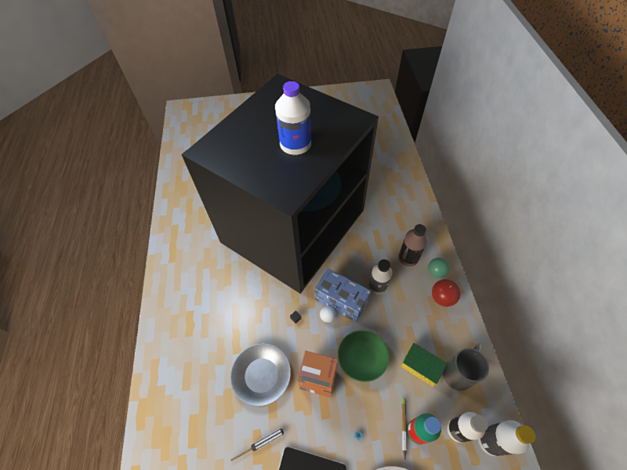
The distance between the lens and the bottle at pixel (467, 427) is 75.7 cm.
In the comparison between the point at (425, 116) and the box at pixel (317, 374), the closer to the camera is the box at pixel (317, 374).
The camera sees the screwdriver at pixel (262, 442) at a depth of 83.5 cm.
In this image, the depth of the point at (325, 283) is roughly 97.4 cm.
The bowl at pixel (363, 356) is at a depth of 94.3 cm.
